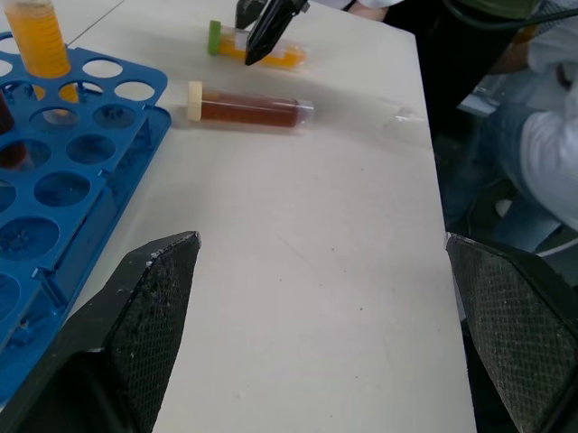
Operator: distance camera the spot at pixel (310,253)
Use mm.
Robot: 270 mm.
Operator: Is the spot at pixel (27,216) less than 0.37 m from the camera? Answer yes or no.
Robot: Yes.
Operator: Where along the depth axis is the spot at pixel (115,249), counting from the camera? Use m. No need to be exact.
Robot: 0.24 m.
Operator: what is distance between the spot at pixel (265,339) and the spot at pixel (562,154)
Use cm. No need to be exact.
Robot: 82 cm.
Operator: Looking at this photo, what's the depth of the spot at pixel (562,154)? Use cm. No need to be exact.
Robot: 75 cm.
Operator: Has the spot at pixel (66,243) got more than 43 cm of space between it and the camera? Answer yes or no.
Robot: No.
